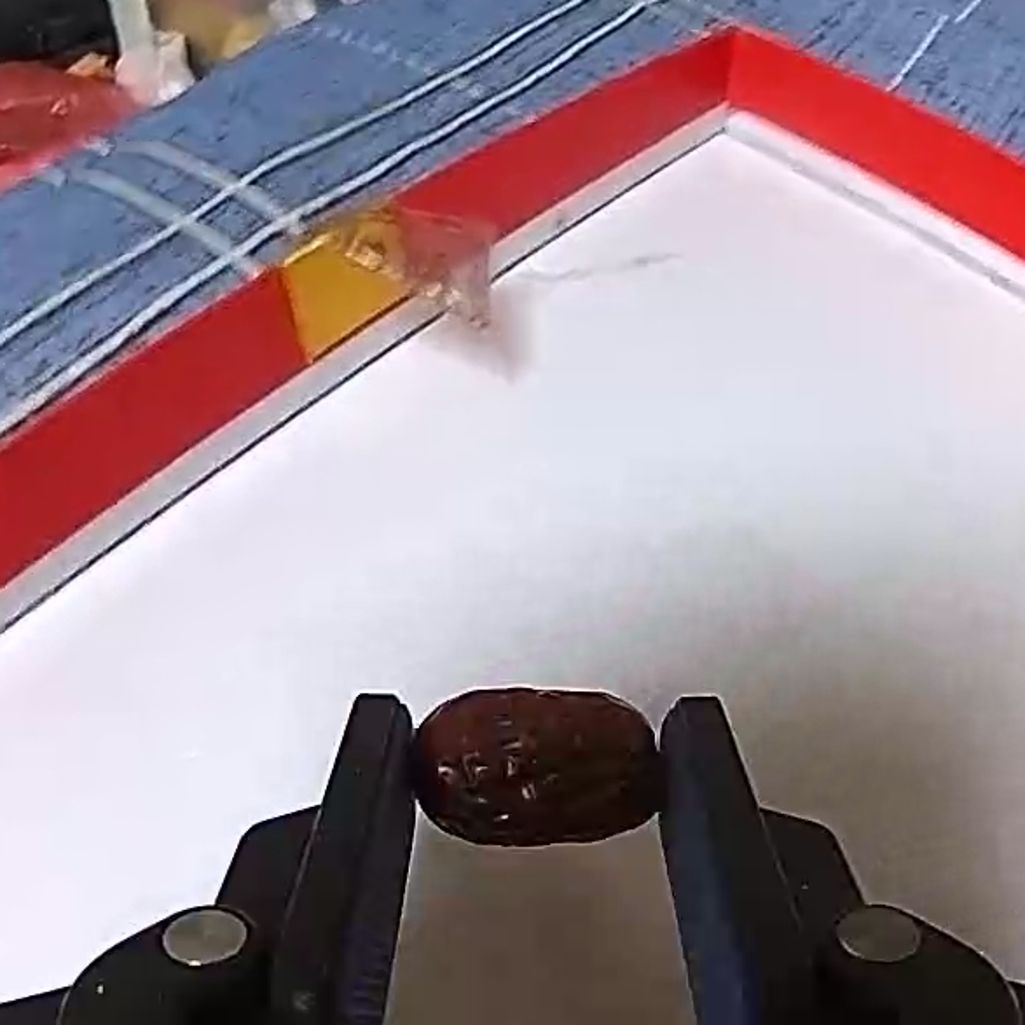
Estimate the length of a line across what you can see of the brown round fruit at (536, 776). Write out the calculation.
Actual size ≈ 1.6 cm
Edge pixels: (536, 690), (536, 844)
Size in the image = 844 - 690 = 154 px
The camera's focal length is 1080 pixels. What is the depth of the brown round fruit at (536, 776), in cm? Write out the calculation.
Depth = focal length · actual size / size in the image = 1080 · 1.6 / 154 = 11.2 cm
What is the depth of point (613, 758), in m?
0.11
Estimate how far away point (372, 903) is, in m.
0.09
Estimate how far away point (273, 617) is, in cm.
15.7
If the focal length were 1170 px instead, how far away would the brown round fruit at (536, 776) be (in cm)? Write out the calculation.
Depth = focal length · actual size / size in the image = 1170 · 1.6 / 154 = 12.2 cm
